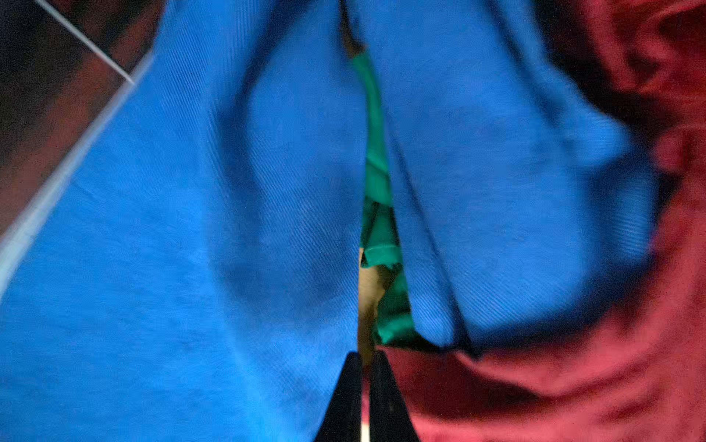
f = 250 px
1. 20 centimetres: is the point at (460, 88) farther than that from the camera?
no
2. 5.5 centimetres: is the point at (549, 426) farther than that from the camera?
yes
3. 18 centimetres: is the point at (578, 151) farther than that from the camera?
no
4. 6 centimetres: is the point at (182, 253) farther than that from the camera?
yes
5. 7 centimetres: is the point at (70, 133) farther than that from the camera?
yes
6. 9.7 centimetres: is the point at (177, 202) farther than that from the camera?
yes
